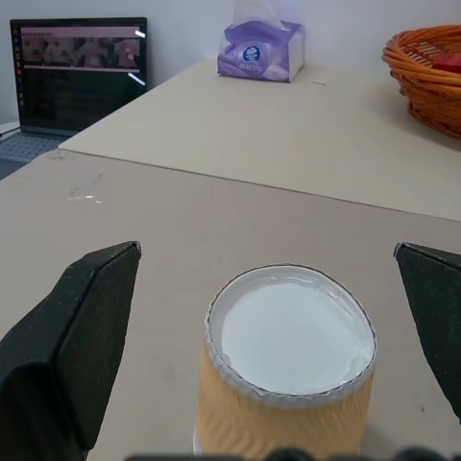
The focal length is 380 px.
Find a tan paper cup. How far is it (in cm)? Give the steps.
Location: (289, 351)
Edges: (203, 355), (373, 372)
Apparent span = √((373 − 203)² + (372 − 355)²) = 171 px
Actual span ≈ 5.2 cm
Distance = focal length × actual span / apparent span = 380 × 5.2 / 171 = 11.6 cm
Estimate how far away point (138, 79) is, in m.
0.76
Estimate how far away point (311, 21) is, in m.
0.62
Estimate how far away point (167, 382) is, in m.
0.19
